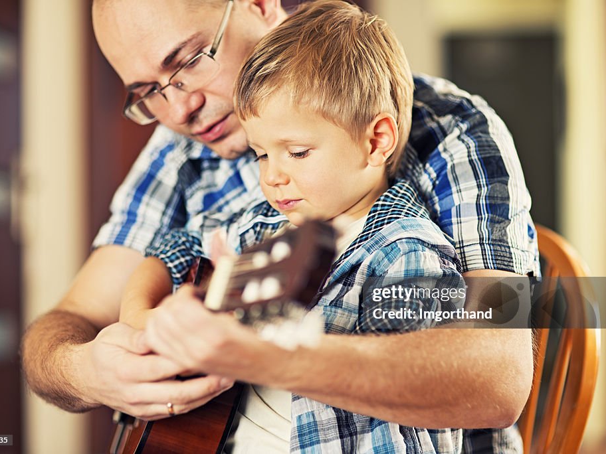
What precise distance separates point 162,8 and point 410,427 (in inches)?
26.1

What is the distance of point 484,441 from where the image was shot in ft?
2.94

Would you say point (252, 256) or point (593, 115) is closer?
point (252, 256)

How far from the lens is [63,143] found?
7.96ft

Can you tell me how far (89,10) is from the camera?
2420 millimetres

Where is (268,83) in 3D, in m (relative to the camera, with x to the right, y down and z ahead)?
(-0.04, -0.16, 0.76)

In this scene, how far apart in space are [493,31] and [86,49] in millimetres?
2476

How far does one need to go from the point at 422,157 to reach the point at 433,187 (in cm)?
6

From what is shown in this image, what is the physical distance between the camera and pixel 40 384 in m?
0.95

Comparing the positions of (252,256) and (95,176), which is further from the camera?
(95,176)

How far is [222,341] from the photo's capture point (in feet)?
1.57

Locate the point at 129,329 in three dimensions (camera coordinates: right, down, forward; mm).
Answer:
(-202, 119, 761)

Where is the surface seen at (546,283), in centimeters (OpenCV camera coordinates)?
(36, 8, 98)

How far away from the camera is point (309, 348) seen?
55cm

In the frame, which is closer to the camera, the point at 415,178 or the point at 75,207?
the point at 415,178

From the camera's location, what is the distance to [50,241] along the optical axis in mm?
2416

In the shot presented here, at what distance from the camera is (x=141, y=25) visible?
952 millimetres

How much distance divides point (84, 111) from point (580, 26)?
2067 mm

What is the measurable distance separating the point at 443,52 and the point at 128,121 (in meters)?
2.20

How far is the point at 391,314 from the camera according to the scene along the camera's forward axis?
68 centimetres

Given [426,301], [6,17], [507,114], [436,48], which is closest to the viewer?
[426,301]

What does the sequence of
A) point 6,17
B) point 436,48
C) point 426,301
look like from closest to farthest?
point 426,301 < point 6,17 < point 436,48

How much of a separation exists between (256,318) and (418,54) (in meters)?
2.50
